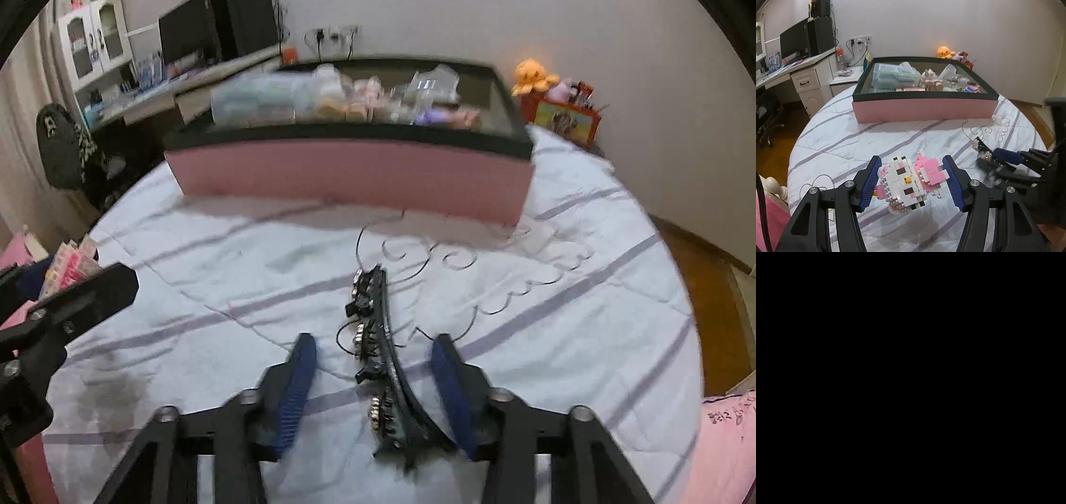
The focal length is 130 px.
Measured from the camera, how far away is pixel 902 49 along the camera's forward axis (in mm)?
1159

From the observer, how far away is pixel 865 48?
1.088 metres

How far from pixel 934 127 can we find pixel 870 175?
15.1cm

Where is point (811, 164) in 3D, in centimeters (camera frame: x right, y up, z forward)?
(-14.9, -5.7, 14.5)

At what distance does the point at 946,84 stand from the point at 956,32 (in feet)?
4.050

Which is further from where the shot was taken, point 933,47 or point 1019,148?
point 933,47

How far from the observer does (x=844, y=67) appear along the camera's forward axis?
1133 mm

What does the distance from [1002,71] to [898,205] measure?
195.4 centimetres

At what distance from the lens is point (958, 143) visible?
192 millimetres

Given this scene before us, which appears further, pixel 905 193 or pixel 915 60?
pixel 915 60

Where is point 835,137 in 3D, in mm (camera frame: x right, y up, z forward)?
(-124, -18, 187)

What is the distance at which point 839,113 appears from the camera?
0.230 meters

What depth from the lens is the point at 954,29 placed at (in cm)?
100.9

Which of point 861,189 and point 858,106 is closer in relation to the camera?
point 861,189

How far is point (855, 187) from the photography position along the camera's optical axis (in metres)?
0.071

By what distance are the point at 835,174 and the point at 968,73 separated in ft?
1.235

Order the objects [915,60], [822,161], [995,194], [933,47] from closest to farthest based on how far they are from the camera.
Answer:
[995,194] < [822,161] < [915,60] < [933,47]

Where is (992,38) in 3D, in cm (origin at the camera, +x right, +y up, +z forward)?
(95.5, 102.2, 103.6)

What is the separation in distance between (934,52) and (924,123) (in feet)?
4.132

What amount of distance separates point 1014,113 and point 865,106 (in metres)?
0.343

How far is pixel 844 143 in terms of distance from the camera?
0.592 ft

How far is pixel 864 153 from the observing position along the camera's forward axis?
0.170m

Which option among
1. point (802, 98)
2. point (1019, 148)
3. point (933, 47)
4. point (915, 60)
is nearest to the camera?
point (1019, 148)
